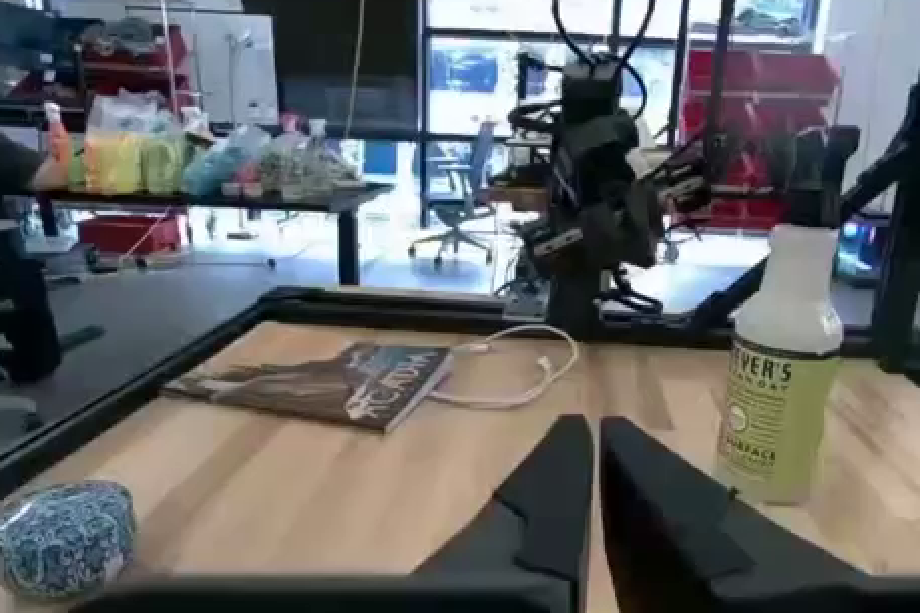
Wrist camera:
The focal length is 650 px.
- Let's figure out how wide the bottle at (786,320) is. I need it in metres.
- 0.064 m.
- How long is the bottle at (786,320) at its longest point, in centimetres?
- 18.4 cm.
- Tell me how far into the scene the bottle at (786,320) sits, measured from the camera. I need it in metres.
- 0.405 m.
